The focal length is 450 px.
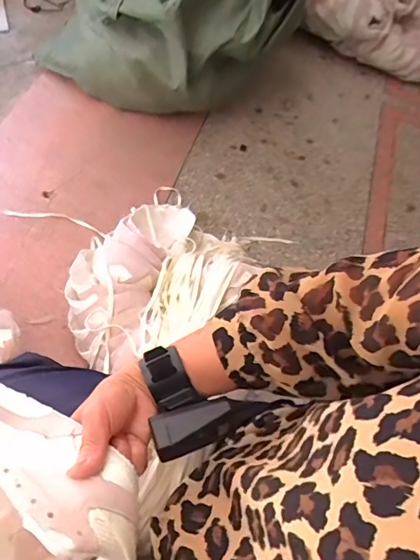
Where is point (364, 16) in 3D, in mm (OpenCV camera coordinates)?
(509, -892, 1613)

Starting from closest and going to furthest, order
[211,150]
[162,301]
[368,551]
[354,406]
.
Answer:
[368,551]
[354,406]
[162,301]
[211,150]

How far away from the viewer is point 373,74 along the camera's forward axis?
178.0 cm

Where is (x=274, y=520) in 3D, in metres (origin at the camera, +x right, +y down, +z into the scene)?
(0.034, 0.135, 0.257)

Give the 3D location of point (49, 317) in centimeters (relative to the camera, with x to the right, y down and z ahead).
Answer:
(-35.3, 8.2, 93.1)

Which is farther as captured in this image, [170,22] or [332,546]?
[170,22]

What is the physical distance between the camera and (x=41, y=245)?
1.01 metres

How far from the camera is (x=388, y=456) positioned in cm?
21.5

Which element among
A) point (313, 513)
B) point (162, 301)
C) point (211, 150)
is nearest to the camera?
point (313, 513)

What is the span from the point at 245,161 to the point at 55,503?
119.4cm

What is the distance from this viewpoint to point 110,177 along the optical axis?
1.17 meters

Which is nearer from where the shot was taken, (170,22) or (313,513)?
(313,513)

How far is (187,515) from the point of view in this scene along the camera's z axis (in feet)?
1.19

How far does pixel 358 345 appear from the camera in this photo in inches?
12.91

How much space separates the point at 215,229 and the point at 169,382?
0.84m

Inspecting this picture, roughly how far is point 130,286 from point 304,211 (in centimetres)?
65.2

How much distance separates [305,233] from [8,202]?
0.79 meters

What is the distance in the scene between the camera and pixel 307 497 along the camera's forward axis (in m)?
0.24

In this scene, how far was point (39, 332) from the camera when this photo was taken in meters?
0.92

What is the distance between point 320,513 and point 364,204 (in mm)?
1309

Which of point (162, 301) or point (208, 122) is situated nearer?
point (162, 301)

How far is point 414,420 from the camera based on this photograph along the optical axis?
21.9 cm

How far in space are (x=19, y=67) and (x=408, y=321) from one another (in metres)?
1.42
